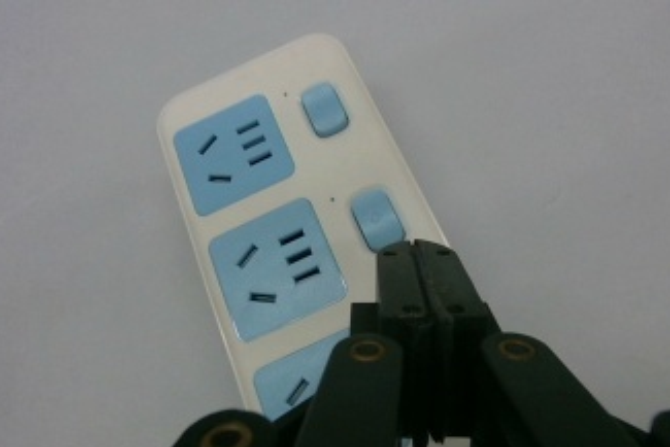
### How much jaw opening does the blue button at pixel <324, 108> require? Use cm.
around 1.1 centimeters

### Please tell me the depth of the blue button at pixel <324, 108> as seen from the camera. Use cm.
around 14.2 centimeters

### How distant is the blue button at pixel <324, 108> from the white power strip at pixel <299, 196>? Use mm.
around 30 millimeters

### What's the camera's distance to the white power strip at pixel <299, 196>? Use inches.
around 5.3 inches

